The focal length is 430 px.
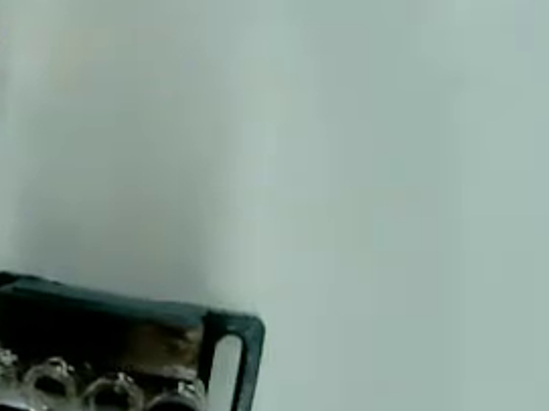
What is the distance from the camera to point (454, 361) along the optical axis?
211 millimetres

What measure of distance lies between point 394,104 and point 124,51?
0.14 metres

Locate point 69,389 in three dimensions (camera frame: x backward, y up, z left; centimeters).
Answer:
(-12.5, -6.4, 6.7)

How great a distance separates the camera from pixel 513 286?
0.23 metres

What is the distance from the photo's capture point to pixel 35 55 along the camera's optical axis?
18.5 cm

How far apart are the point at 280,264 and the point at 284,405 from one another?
68 mm

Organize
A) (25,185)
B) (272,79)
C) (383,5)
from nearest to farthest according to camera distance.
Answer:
1. (25,185)
2. (272,79)
3. (383,5)

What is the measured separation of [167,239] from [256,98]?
8.1 centimetres

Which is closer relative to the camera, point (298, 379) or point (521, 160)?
point (298, 379)

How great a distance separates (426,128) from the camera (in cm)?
22.5

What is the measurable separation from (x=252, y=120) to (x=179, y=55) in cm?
4.9

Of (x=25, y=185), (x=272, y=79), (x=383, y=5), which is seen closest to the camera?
(x=25, y=185)

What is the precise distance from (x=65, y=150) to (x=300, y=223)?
116 mm

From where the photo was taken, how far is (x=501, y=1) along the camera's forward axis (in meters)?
0.26

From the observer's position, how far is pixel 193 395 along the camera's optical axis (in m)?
0.13

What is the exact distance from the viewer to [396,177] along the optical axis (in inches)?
8.52

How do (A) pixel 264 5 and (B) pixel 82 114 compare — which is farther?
(A) pixel 264 5

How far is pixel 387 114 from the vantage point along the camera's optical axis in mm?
221

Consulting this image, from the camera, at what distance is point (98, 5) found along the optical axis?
196mm

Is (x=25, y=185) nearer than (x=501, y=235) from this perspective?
Yes

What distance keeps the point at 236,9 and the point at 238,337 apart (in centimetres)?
16.4

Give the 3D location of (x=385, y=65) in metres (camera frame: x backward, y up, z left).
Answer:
(-0.225, 0.076, -0.065)

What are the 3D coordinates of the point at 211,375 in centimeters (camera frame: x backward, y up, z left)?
(-18.2, -7.6, 2.6)
